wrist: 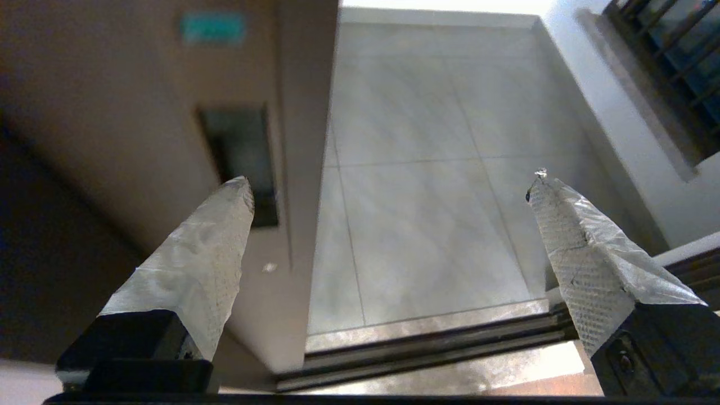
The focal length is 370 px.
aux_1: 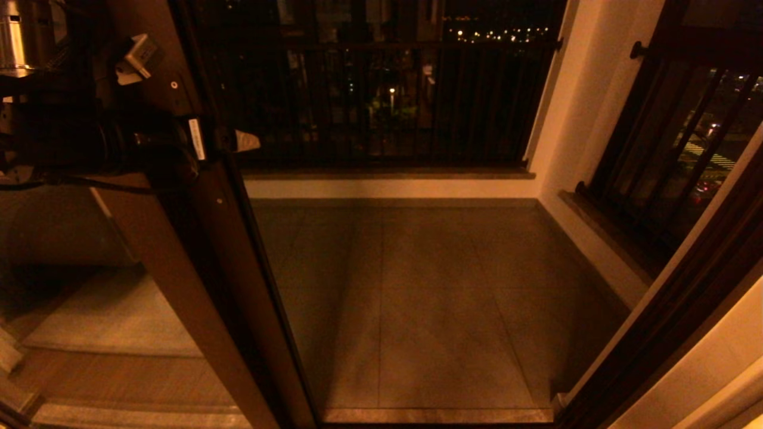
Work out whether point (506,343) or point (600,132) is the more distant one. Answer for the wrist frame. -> point (600,132)
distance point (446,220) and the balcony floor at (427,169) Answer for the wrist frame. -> approximately 0.22m
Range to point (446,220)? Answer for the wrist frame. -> approximately 1.34m
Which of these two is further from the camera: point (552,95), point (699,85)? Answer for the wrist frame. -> point (552,95)
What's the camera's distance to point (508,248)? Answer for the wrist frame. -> approximately 1.33m
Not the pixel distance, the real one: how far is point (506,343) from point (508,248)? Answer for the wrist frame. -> approximately 0.35m
